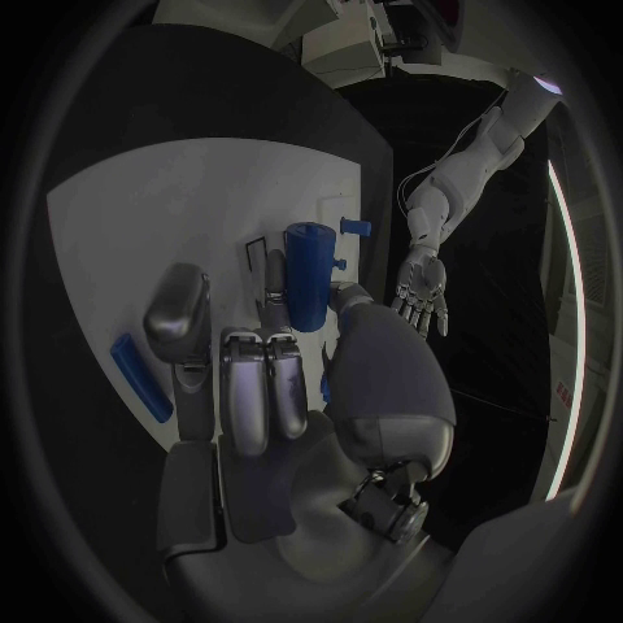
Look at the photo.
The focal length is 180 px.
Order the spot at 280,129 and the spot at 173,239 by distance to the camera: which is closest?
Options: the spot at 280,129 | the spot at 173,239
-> the spot at 173,239
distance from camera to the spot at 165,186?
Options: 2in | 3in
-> 3in
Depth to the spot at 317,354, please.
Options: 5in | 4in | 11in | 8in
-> 11in
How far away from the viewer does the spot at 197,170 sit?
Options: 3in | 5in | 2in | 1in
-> 3in
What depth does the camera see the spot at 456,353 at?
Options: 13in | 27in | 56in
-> 27in
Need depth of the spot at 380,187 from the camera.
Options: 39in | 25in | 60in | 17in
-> 17in
